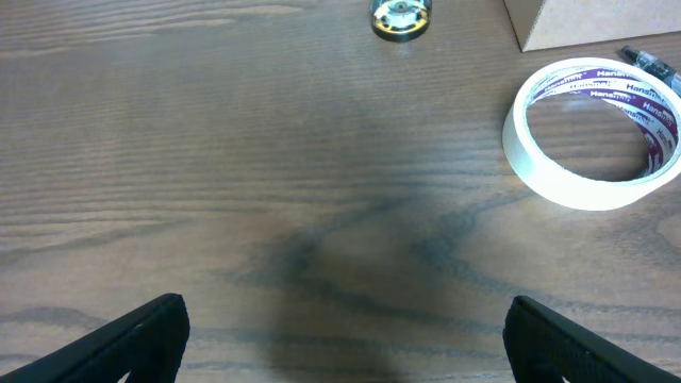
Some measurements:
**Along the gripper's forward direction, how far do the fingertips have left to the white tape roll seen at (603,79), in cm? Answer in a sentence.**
Moving straight along its axis, the tool tip reaches the level of the white tape roll seen at (603,79) after 14.7 centimetres.

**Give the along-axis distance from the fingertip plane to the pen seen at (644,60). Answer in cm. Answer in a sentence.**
The approach depth from the fingertips to the pen seen at (644,60) is about 16.6 centimetres.

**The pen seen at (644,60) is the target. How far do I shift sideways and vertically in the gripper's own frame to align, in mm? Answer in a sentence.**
In the tool frame, pointing the fingers straight at the pen seen at (644,60) calls for a shift of 195 millimetres right and 51 millimetres up.

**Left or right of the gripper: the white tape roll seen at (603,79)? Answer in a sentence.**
From the hand's current position, the white tape roll seen at (603,79) is to the right.

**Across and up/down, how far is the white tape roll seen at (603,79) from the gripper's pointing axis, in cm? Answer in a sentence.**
To line the gripper up with the white tape roll seen at (603,79) in its own frame, it should move 15.9 centimetres right and 4.2 centimetres up.

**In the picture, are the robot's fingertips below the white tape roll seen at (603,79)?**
Yes.

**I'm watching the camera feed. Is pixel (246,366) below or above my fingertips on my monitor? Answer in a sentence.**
Pixel (246,366) appears below the fingertips in the picture.

